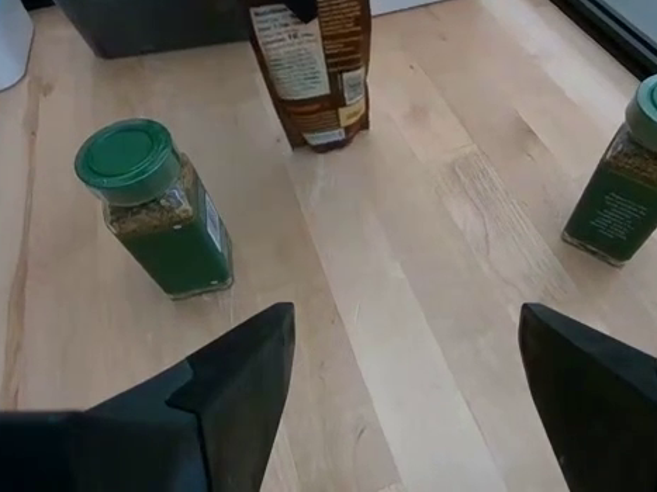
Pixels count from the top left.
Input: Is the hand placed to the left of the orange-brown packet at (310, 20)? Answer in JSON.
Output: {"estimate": false}
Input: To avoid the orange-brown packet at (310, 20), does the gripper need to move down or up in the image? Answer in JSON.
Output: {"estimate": "down"}
